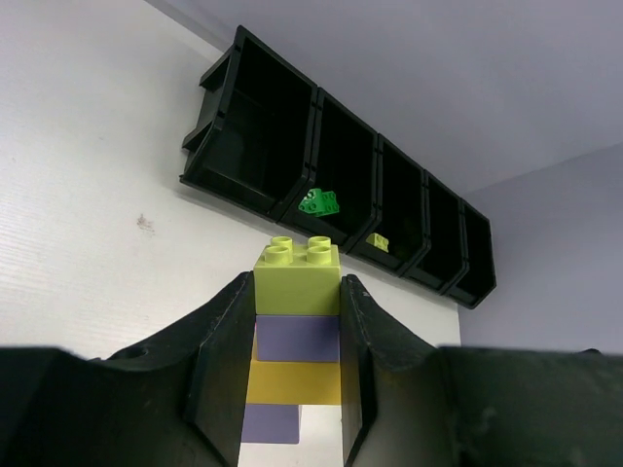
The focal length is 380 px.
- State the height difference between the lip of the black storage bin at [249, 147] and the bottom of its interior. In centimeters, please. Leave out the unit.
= 7.8
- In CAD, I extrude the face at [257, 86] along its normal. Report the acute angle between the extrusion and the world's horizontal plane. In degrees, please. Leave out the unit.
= 1
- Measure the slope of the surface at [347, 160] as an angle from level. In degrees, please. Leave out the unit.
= 90
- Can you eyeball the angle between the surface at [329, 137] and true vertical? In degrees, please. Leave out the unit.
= 0
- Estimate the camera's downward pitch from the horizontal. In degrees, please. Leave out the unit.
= 44
